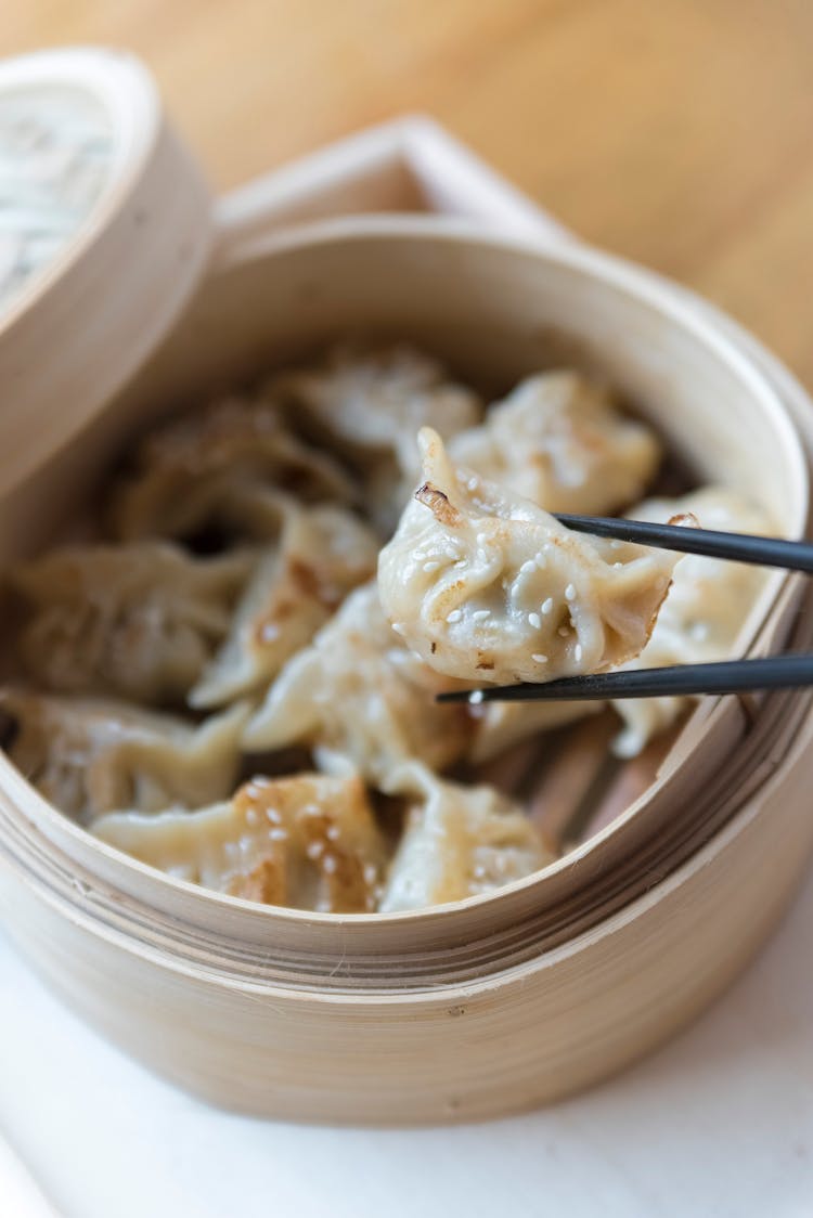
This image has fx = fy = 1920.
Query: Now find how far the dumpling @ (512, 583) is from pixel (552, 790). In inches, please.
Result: 5.1
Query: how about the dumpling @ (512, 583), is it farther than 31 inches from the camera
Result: No.
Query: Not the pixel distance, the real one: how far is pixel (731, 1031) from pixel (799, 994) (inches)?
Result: 0.7
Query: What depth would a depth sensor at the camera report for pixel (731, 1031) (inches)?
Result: 18.0
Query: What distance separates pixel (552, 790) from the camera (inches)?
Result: 20.7
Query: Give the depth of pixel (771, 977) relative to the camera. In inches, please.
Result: 18.4
